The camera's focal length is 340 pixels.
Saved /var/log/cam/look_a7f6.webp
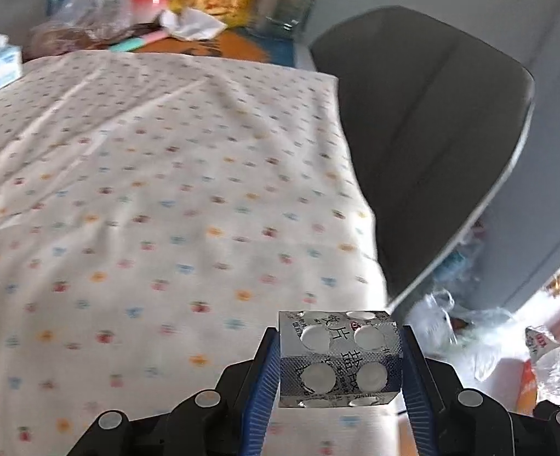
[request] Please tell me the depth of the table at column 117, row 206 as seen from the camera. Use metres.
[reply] 0.222 m
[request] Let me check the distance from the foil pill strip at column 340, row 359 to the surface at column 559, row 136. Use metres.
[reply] 1.019 m
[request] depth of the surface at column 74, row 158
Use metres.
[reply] 0.252 m
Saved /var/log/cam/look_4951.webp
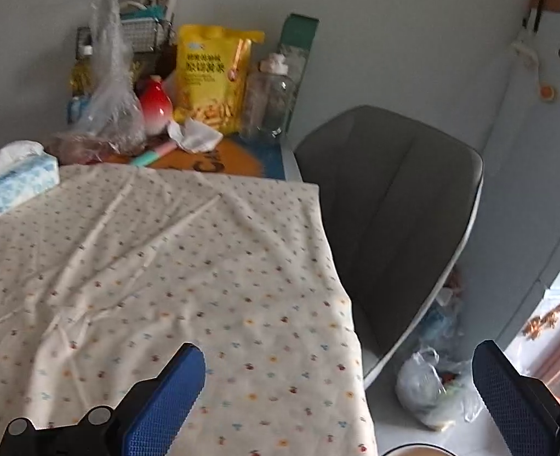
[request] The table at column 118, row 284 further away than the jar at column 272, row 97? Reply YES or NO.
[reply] NO
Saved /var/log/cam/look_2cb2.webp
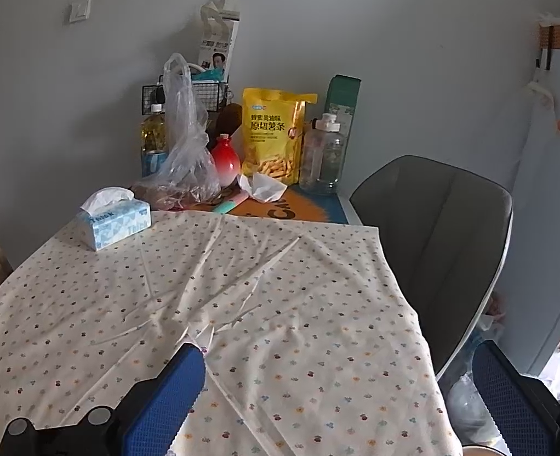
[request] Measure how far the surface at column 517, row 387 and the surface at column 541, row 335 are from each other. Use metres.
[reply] 1.237 m
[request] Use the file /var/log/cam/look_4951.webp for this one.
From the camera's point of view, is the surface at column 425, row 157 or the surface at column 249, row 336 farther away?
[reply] the surface at column 425, row 157
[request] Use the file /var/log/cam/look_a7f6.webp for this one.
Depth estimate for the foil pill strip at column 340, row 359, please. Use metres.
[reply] 0.105 m
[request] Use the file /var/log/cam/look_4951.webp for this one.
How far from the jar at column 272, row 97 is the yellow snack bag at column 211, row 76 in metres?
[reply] 0.162 m
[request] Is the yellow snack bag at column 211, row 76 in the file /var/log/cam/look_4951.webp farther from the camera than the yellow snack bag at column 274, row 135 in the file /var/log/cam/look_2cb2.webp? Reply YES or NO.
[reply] NO
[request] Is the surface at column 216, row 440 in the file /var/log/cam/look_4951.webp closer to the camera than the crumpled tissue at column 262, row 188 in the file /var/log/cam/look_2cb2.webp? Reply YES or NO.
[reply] YES
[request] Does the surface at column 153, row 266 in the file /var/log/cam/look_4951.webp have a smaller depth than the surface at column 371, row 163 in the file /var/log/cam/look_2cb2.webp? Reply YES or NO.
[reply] YES
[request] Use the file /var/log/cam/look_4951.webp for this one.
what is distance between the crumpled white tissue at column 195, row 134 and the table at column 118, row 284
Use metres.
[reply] 0.510 m
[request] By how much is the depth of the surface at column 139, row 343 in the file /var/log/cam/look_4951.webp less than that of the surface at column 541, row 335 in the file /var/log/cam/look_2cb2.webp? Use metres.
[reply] 0.595 m
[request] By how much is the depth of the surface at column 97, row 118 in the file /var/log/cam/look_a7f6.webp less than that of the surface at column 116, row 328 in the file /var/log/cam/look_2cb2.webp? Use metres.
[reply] 0.095 m
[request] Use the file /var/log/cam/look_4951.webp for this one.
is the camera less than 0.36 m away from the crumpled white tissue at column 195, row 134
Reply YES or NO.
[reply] NO
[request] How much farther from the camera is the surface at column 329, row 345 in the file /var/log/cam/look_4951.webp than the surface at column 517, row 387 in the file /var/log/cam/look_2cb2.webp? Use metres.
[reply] 0.262 m
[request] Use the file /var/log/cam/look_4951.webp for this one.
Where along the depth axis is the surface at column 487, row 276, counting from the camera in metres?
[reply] 1.021 m
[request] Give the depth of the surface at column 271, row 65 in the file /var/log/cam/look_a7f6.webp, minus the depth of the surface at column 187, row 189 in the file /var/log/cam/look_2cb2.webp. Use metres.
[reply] -0.335 m
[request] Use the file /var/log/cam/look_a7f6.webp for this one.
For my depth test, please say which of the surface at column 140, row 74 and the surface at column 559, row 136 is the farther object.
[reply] the surface at column 559, row 136
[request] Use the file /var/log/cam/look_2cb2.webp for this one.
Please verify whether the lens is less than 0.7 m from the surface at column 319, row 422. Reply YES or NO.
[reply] YES
